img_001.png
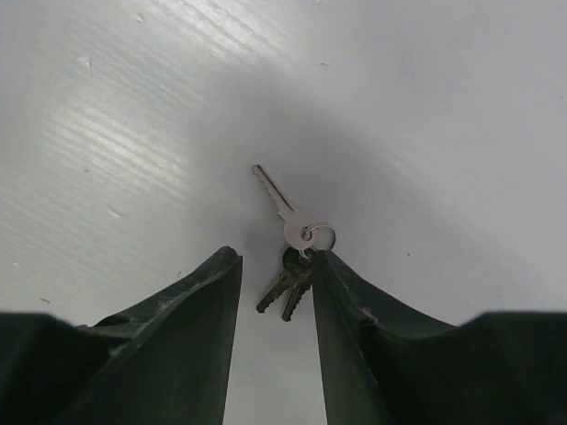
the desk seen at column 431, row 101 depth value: 158mm
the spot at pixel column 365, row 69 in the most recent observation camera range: 150mm
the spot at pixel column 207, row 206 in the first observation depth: 161mm
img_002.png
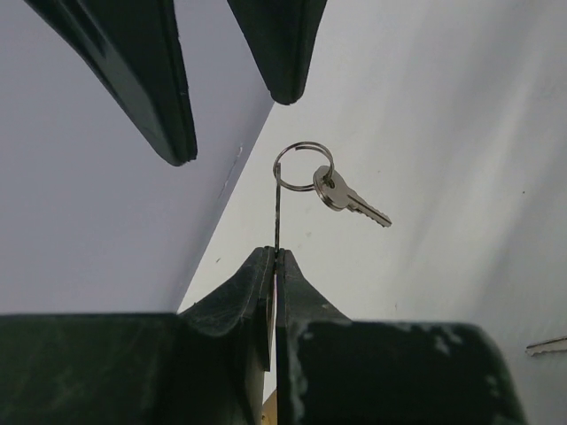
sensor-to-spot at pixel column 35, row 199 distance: 492mm
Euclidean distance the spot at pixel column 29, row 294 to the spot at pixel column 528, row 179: 631mm
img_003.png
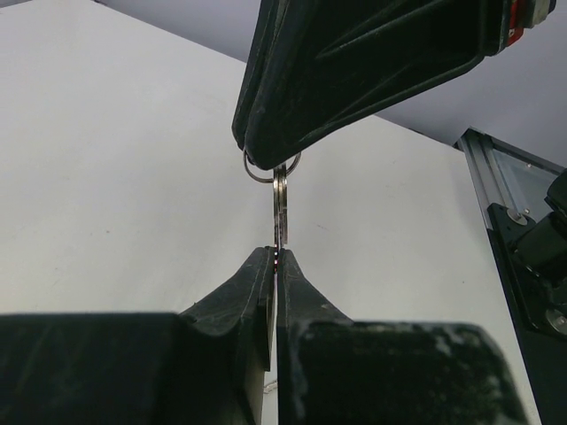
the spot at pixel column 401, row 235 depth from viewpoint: 384mm
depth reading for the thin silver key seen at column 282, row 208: 131mm
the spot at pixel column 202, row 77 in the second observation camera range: 555mm
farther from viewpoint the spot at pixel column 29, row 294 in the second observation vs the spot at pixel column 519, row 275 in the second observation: the spot at pixel column 29, row 294 in the second observation
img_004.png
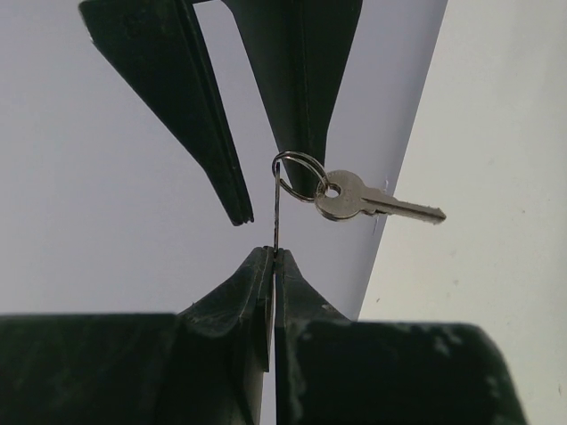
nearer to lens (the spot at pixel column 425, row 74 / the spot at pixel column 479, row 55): the spot at pixel column 479, row 55
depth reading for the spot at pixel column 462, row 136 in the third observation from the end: 235mm
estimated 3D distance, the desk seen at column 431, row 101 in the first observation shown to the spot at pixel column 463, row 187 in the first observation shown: 45mm
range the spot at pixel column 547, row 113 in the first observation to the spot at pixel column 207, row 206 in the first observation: 163mm
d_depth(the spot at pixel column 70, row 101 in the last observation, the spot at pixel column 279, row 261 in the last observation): 447mm
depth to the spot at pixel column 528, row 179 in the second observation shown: 187mm
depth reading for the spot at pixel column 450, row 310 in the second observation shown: 196mm
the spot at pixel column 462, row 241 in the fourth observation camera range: 320mm
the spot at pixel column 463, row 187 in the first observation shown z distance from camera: 174mm
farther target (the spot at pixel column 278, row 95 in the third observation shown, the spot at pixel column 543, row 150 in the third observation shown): the spot at pixel column 543, row 150 in the third observation shown
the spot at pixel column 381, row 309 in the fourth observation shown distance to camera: 494mm
